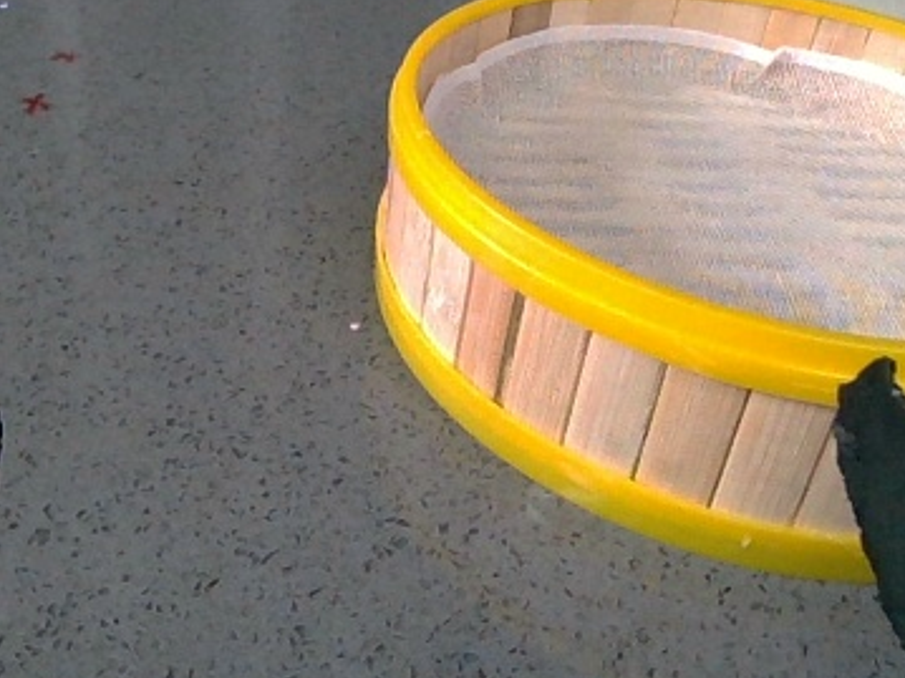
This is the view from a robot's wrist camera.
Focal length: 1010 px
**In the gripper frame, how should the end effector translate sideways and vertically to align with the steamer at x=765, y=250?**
It's 0.124 m right and 0.092 m down.

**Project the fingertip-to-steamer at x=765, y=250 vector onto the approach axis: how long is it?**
I'd say 0.172 m.

